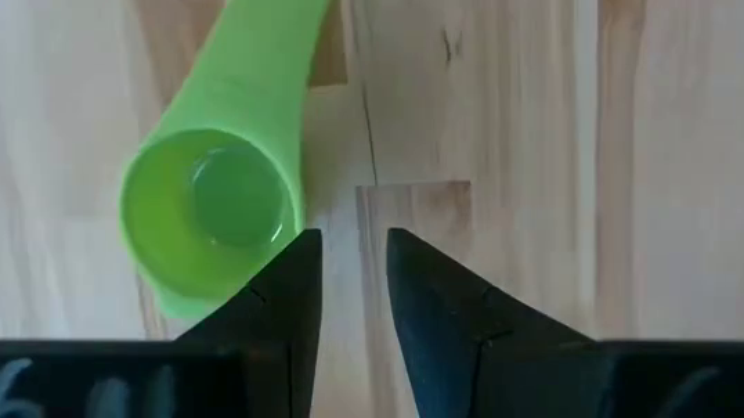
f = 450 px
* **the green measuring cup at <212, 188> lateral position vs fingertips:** 5.3 centimeters left
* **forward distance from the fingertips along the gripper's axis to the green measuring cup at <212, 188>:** 7.1 centimeters
